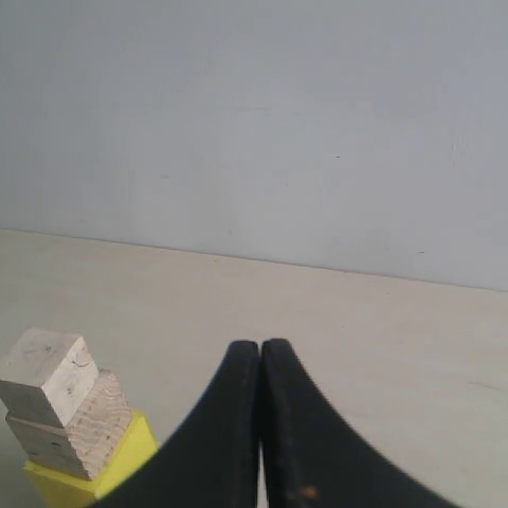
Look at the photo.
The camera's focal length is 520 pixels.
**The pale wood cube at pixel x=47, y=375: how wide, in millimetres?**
Somewhere near 52 millimetres.

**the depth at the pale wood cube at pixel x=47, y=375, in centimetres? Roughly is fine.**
I'd say 30 centimetres.

